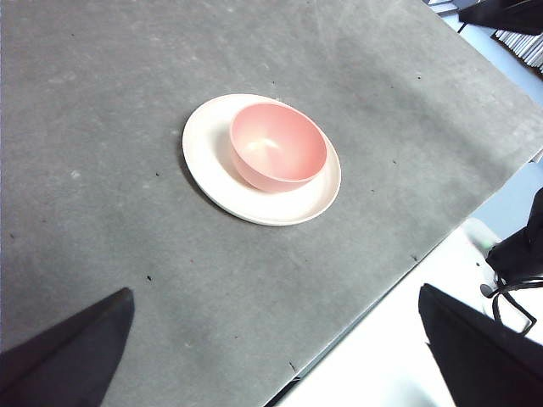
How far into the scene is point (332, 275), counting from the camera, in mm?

436

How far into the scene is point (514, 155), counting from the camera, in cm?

70.7

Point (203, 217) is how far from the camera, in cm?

42.0

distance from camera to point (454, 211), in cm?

56.7

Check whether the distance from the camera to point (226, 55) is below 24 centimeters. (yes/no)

No.

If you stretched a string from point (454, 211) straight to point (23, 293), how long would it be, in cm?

53.4

